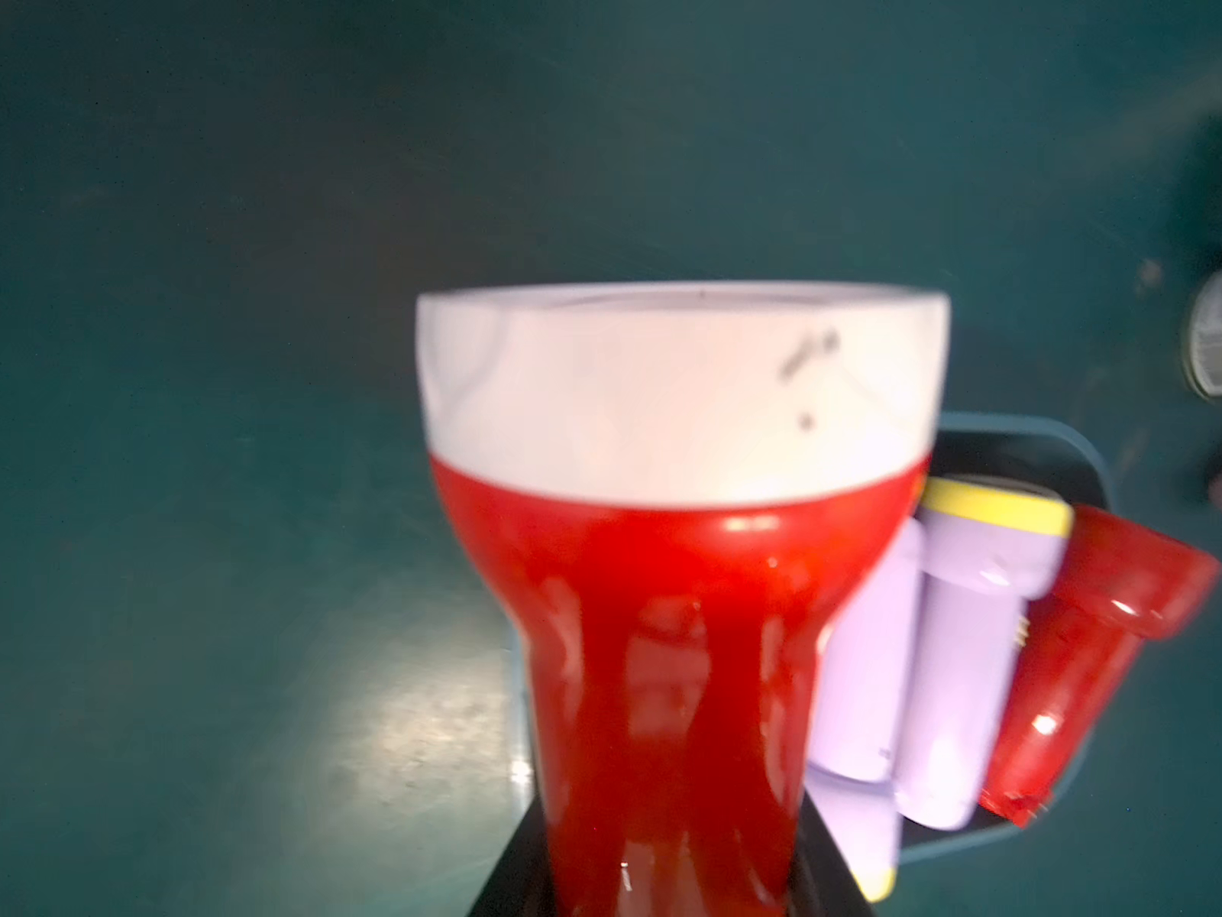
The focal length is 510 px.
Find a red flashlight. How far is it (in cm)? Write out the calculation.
Location: (1131, 587)
Endpoints: (1016, 824), (1152, 531)
Apparent size = √((1152 − 1016)² + (824 − 531)²) = 323 px
Real size ≈ 12.3 cm
Depth = focal length × real size ÷ apparent size = 510 × 12.3 ÷ 323 = 19.4 cm
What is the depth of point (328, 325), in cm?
18.6
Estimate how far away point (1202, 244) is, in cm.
29.4
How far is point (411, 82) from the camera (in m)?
0.18
